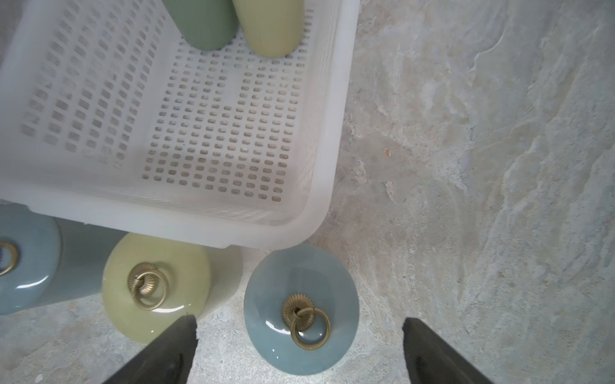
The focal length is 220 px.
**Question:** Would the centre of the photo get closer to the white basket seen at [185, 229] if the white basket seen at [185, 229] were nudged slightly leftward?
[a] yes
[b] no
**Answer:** b

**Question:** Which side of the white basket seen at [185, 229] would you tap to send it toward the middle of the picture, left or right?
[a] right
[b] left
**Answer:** b

